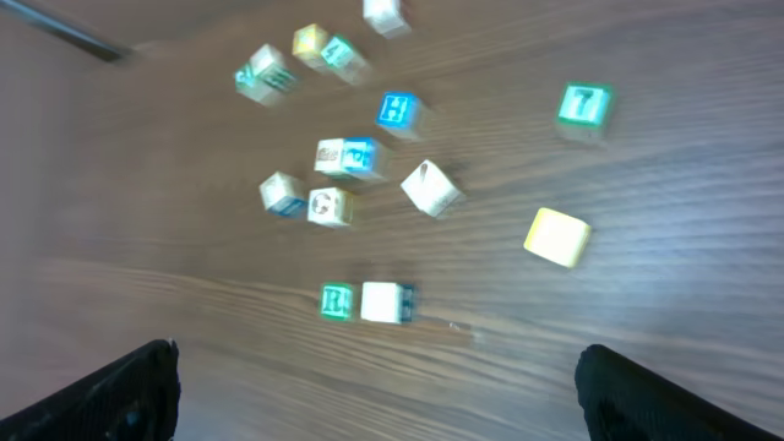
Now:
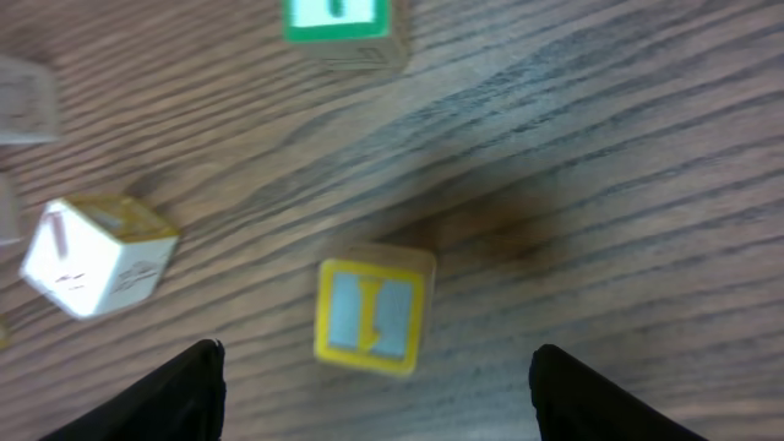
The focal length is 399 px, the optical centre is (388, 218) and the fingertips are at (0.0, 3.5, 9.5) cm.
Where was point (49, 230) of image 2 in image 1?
[419, 170]
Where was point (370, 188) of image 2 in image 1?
[565, 193]
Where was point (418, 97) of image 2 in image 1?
[604, 158]
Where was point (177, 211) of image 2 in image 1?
[463, 182]
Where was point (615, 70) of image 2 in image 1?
[709, 167]
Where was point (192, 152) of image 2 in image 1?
[480, 158]
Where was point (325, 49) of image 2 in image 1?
[567, 127]
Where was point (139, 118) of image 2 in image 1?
[460, 138]
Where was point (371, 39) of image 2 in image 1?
[591, 129]
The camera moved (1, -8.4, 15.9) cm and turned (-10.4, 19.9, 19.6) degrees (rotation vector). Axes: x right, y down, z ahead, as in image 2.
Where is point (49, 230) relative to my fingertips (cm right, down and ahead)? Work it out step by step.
In image 1: (419, 170)
Lens distortion: small
Corrected for the turn = (419, 170) rotated by (10.4, -19.9, -19.6) degrees = (245, 108)
Disparity in x = 245 - 49 = 196 px
Pixels from centre = 245 - 388 = -143 px
Depth = (focal length * move right - pixels from centre * move ahead) / disparity = (399 * 1 - (-143) * 15.9) / 196 = (399 - (-2273.7)) / 196 = 2672.7 / 196 = 13.6 cm
Right of the camera = (x - centre x) * depth / focal length = (49 - 388) * 13.6 / 399 = -11.6 cm
Down from the camera = (y - centre y) * depth / focal length = (230 - 218) * 13.6 / 399 = 0.4 cm
Offset = (right, down, depth) - fingertips = (-11.6, 0.4, 13.6) - (0.0, 3.5, 9.5) = (-11.6, -3.1, 4.1) cm
Would closing now pinch that exact spot? no
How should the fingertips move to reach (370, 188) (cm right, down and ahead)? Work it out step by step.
In image 1: (565, 193)
Lens distortion: small
Corrected for the turn = (565, 193) rotated by (10.4, -19.9, -19.6) degrees = (392, 91)
Disparity in y = 91 - 188 = -97 px
Pixels from centre = 91 - 218 = -127 px
Depth = (focal length * move down - pixels from centre * move ahead) / disparity = (399 * (-8.4) - (-127) * 15.9) / (-97) = (-3351.6 - (-2019.3)) / (-97) = -1332.3 / (-97) = 13.7 cm
Right of the camera = (x - centre x) * depth / focal length = (370 - 388) * 13.7 / 399 = -0.6 cm
Down from the camera = (y - centre y) * depth / focal length = (188 - 218) * 13.7 / 399 = -1.0 cm
Offset = (right, down, depth) - fingertips = (-0.6, -1.0, 13.7) - (0.0, 3.5, 9.5) = (-0.6, -4.5, 4.2) cm
Would closing now pinch that exact spot? no
